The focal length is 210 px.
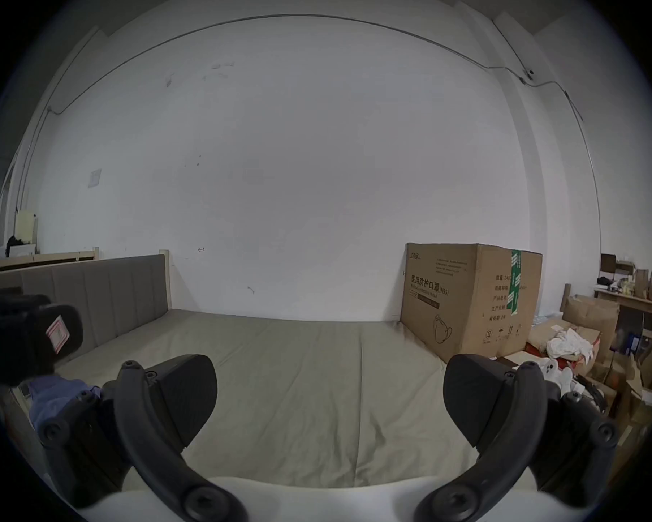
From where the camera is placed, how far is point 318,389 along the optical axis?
55.3cm

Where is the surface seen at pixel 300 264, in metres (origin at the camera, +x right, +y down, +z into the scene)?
(-0.143, 0.019, 1.153)

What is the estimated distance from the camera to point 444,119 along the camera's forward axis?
111.0 cm

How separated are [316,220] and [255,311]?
640 mm

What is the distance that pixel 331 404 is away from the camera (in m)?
0.49

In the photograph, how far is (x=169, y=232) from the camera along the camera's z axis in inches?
42.33

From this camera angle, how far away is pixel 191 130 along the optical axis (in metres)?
1.03

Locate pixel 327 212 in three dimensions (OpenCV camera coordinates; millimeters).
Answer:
(10, -277, 1140)

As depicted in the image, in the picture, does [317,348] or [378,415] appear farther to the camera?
[317,348]

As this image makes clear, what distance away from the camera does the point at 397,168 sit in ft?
3.73

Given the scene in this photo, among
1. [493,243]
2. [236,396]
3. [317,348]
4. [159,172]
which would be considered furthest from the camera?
[493,243]

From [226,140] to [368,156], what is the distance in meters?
0.90

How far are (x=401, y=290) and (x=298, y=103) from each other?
4.501ft

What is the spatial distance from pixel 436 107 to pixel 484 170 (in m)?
0.60

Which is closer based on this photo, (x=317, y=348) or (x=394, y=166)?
(x=317, y=348)

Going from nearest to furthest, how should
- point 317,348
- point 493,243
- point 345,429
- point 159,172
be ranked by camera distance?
point 345,429 < point 317,348 < point 159,172 < point 493,243

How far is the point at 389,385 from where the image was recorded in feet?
1.89

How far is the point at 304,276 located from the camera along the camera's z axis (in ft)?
3.80

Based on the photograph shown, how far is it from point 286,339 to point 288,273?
15.47 inches

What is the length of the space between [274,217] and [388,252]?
2.263 ft

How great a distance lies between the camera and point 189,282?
1108 mm

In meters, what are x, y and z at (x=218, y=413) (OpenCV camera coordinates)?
(-0.280, 0.392, 0.388)

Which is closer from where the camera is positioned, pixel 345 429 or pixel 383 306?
pixel 345 429
